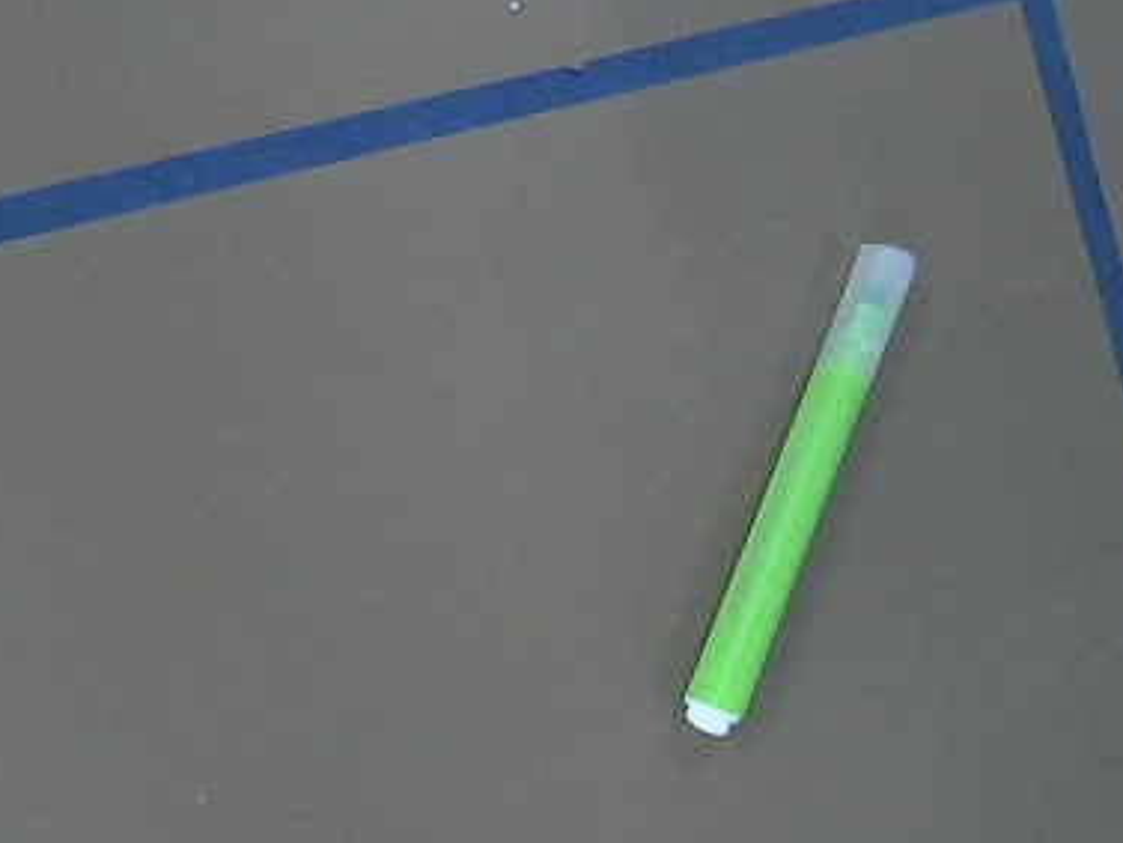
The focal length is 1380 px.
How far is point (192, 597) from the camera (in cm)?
32.7
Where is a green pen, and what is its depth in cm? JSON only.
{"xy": [772, 549], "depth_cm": 35.0}
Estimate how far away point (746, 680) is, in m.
0.349
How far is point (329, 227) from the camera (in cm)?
33.3
